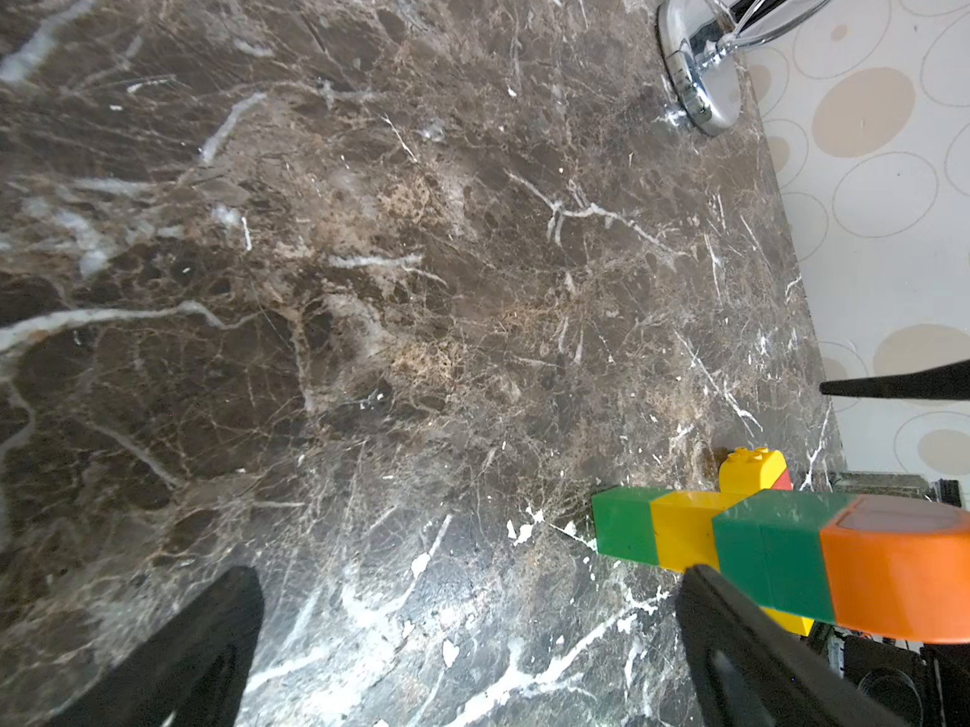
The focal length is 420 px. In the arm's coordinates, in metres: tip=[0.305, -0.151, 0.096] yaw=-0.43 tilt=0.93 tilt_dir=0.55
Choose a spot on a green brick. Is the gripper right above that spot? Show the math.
Green brick: at (620, 506)
Spot straight below the gripper: (334, 540)
Gap right in the picture ≈ 0.151 m
Gap up in the picture ≈ 0.005 m
Picture right, in the arm's axes = (cos(yaw), sin(yaw)) = (cos(-0.43), sin(-0.43)) = (0.909, -0.417)
Picture up, in the arm's axes = (-sin(yaw), cos(yaw)) = (0.417, 0.909)
Move = gap right × picture right + gap up × picture up = 0.151 × (0.909, -0.417) + 0.005 × (0.417, 0.909) = (0.139, -0.058) m
New position = tip + move = (0.305, -0.151) + (0.139, -0.058) = (0.444, -0.209) m
Distance to move = √(0.139² + (-0.058)²) = 0.151 m
Lined up (within 0.02 m)? 0.151 ≥ 0.02, so no
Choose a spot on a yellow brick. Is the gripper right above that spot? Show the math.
Yellow brick: at (750, 470)
Spot straight below the gripper: (334, 540)
Gap right in the picture ≈ 0.334 m
Gap up in the picture ≈ 0.022 m
Picture right, in the arm's axes = (cos(yaw), sin(yaw)) = (cos(-0.43), sin(-0.43)) = (0.909, -0.417)
Picture up, in the arm's axes = (-sin(yaw), cos(yaw)) = (0.417, 0.909)
Move = gap right × picture right + gap up × picture up = 0.334 × (0.909, -0.417) + 0.022 × (0.417, 0.909) = (0.313, -0.119) m
New position = tip + move = (0.305, -0.151) + (0.313, -0.119) = (0.618, -0.270) m
Distance to move = √(0.313² + (-0.119)²) = 0.335 m
Lined up (within 0.02 m)? 0.335 ≥ 0.02, so no
